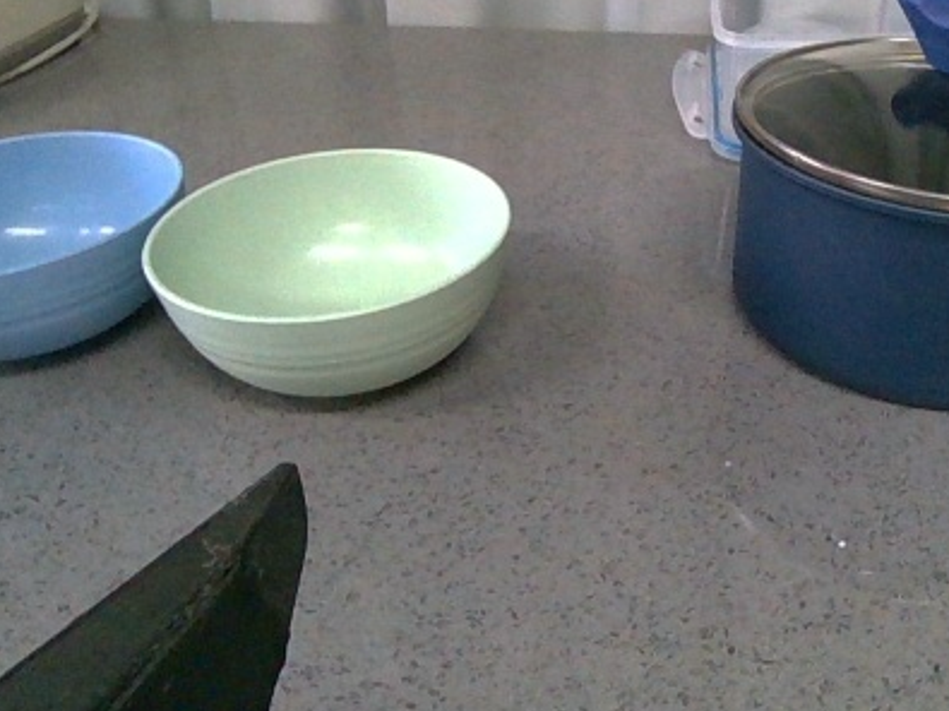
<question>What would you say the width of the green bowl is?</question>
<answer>around 12.8 centimeters</answer>
